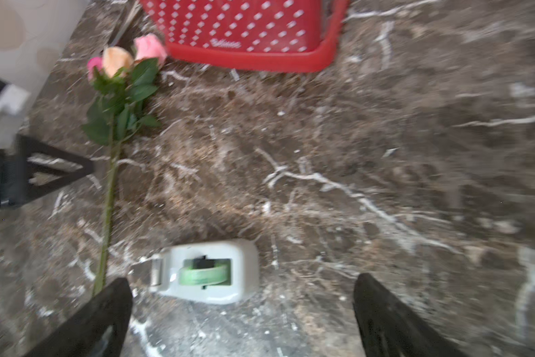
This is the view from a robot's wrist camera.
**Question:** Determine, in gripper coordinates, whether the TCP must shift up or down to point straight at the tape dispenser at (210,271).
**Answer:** Down

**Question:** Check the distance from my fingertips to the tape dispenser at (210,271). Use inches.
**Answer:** 5.6 inches

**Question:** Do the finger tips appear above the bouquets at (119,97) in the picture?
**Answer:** No

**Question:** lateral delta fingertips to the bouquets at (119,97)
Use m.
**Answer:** Left: 0.210 metres

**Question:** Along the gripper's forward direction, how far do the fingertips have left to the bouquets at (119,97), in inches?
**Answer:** 12.7 inches

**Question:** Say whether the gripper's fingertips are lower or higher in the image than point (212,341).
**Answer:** Higher

